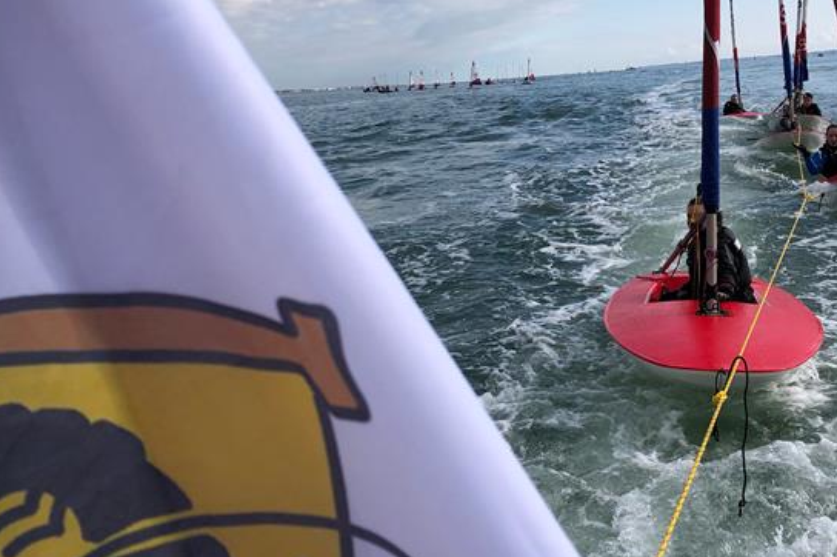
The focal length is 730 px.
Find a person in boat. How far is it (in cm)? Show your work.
Position in the image: (725, 263)
Endpoints: (690, 200), (731, 300)
Apparent span = sqrt((731 - 690)^2 + (300 - 200)^2) = 108 px
Physical span: about 62.3 cm
Depth = focal length * physical span / apparent span = 730 * 62.3 / 108 = 421.1 cm
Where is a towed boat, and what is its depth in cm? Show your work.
Position in the image: (710, 336)
Endpoints: (605, 320), (819, 345)
Apparent span = sqrt((819 - 605)^2 + (345 - 320)^2) = 215 px
Physical span: about 112.6 cm
Depth = focal length * physical span / apparent span = 730 * 112.6 / 215 = 382.3 cm
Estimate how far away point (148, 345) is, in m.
1.24
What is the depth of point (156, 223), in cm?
122.3
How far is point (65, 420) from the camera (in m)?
1.24
